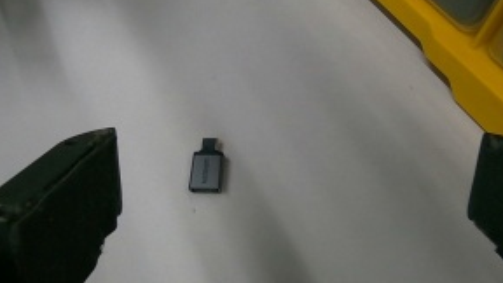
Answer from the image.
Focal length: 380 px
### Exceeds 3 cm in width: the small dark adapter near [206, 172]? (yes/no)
no

